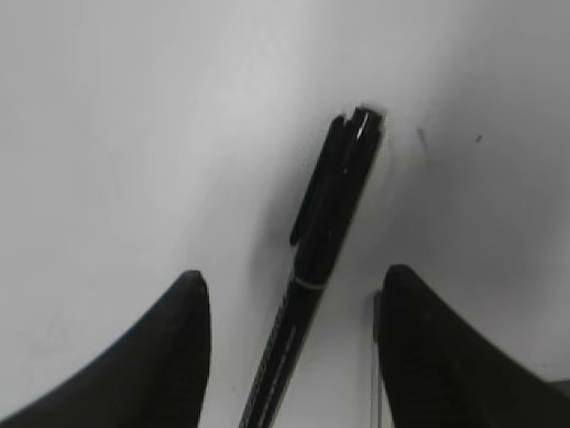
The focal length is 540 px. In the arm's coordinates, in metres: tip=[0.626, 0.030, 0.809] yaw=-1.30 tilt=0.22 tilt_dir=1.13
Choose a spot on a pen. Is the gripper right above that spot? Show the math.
Pen: at (310, 285)
Spot straight below the gripper: (306, 280)
Error right in the picture ≈ 0.002 m
Error up in the picture ≈ -0.001 m
Picture right, in the arm's axes = (cos(yaw), sin(yaw)) = (cos(-1.30), sin(-1.30)) = (0.267, -0.964)
Picture up, in the arm's axes = (-sin(yaw), cos(yaw)) = (0.964, 0.267)
Move = error right · picture right + error up · picture up = 0.002 · (0.267, -0.964) + (-0.001) · (0.964, 0.267) = (0.000, -0.002) m
Goal = tip + move = (0.626, 0.030) + (0.000, -0.002) = (0.626, 0.028) m
Distance to move = √(0.000² + (-0.002)²) = 0.002 m
Lined up (within 0.02 m)? 0.002 < 0.02, so yes
